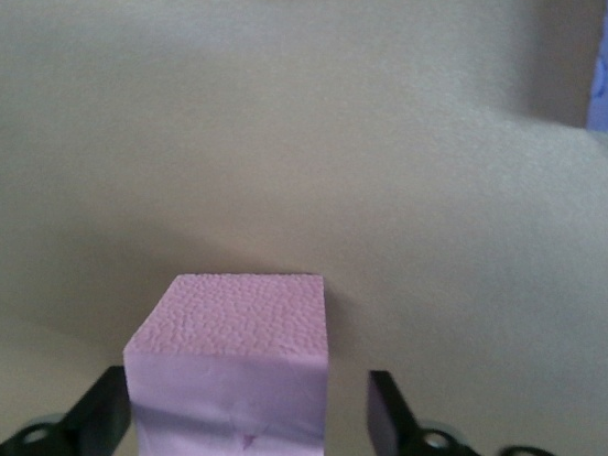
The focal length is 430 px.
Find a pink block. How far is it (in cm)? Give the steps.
Location: (225, 360)
Opposite edges: (128, 383), (326, 383)
Apparent size = 326 - 128 = 198 px
Actual size ≈ 5.6 cm
Distance = focal length · actual size / apparent size = 430 · 5.6 / 198 = 12.2 cm
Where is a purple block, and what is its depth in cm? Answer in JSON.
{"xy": [607, 109], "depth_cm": 14.0}
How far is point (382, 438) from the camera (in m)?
0.130
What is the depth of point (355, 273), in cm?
17.2
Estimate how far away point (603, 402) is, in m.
0.183
